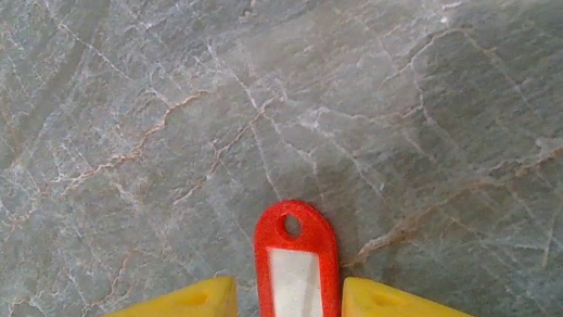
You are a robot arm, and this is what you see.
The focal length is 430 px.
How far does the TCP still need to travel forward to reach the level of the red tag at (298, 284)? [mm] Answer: roughly 8 millimeters
